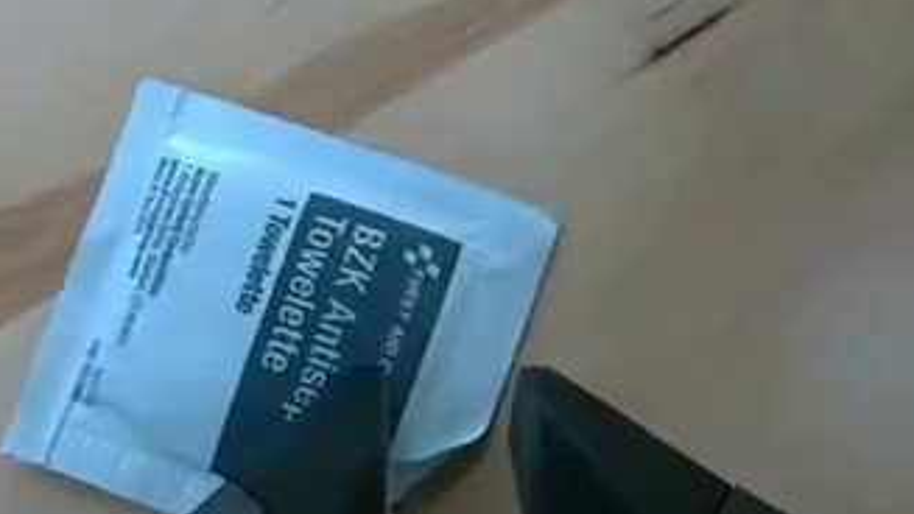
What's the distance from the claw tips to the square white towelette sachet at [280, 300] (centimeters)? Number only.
3

